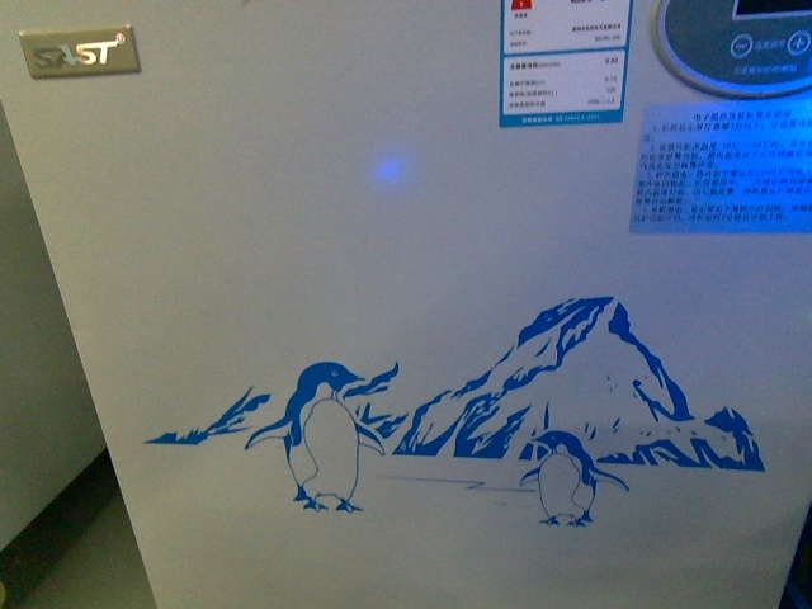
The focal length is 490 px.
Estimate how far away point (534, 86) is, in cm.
27.1
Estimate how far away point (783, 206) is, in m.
0.278
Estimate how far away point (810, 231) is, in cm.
26.9
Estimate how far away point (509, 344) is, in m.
0.323
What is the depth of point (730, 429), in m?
0.332
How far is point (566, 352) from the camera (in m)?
0.316
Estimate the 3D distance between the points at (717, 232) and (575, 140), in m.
0.096
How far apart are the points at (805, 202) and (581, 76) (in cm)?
14.5
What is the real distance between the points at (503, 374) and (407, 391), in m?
0.068
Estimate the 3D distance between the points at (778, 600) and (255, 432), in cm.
44.7
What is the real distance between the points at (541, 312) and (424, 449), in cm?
14.1
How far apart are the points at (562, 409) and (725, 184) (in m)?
0.171
